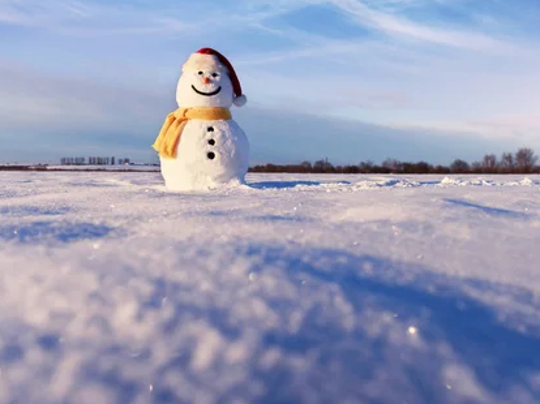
From the image, the width of the snowman's body seen at (205, 134) is estimated at 0.6 meters.
The segment joining the red santa hat seen at (210, 61) and the yellow scarf seen at (179, 125) has a length of 0.5 meters.
Taking the snowman's body seen at (205, 134) and the red santa hat at their real sizes, the bigger is the snowman's body.
